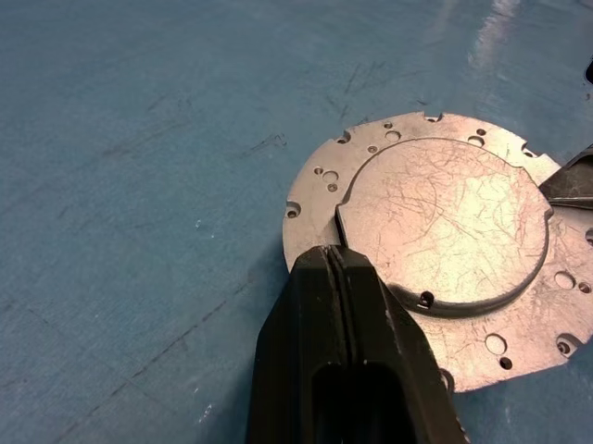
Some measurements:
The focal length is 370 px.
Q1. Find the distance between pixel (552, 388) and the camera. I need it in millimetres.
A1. ~145 mm

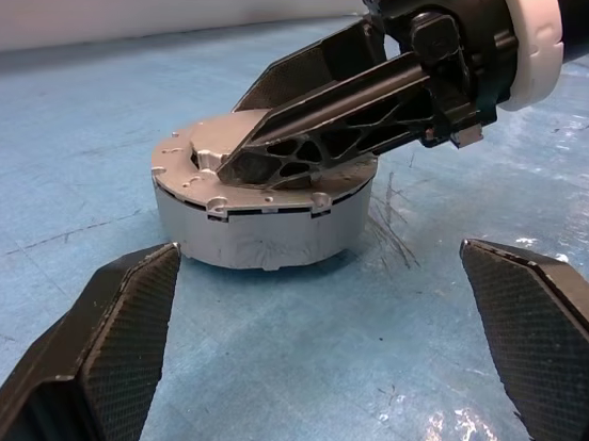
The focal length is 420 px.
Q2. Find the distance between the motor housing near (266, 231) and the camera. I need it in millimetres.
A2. ~159 mm

